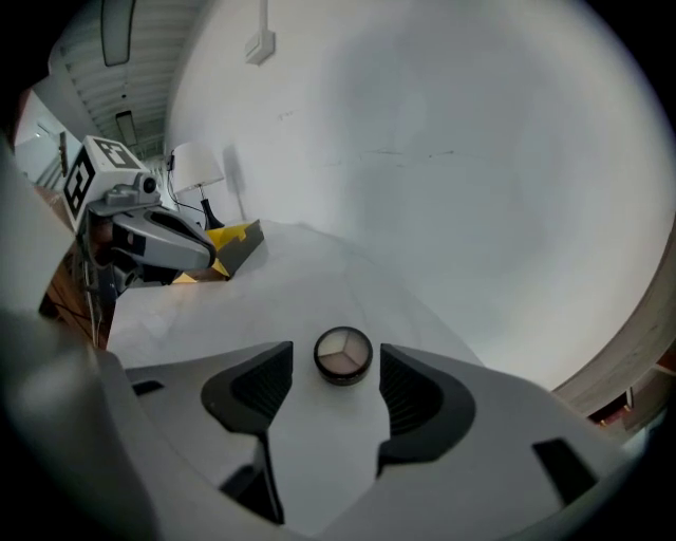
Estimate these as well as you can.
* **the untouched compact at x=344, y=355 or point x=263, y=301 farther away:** Point x=263, y=301.
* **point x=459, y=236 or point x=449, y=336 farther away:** Point x=459, y=236.
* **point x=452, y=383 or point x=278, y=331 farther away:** Point x=278, y=331.
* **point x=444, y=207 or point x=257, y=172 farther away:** Point x=257, y=172.
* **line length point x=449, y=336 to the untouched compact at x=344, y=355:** 11.7 centimetres.
